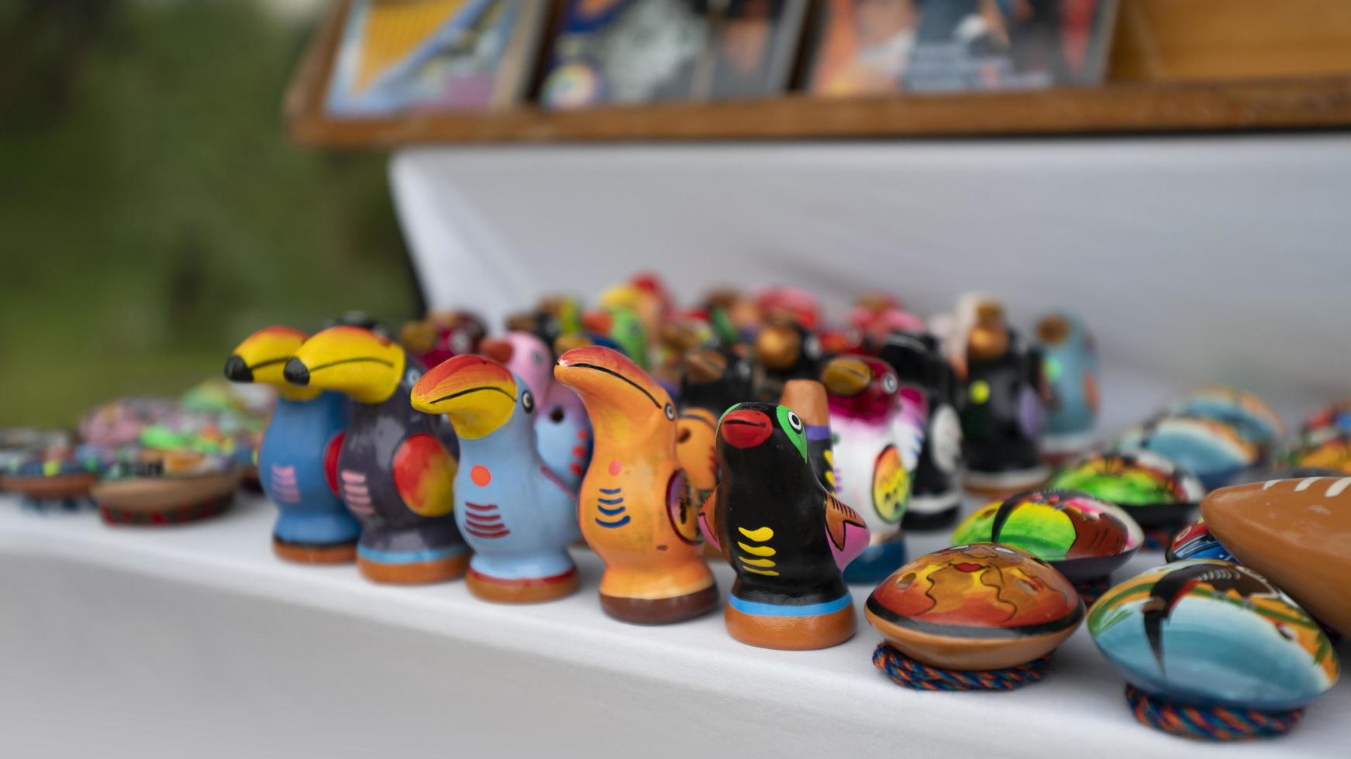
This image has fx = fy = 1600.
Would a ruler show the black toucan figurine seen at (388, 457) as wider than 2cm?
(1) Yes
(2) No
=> 1
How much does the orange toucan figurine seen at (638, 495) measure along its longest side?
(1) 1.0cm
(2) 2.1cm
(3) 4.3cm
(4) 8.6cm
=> 4
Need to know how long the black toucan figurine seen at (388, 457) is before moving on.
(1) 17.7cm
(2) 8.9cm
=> 2
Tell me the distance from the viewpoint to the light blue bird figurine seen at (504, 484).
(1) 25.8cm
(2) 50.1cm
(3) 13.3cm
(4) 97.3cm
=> 2
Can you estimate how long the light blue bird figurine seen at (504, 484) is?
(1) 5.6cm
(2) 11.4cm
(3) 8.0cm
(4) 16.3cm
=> 3
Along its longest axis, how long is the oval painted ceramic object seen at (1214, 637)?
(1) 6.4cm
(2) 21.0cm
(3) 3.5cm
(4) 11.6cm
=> 1
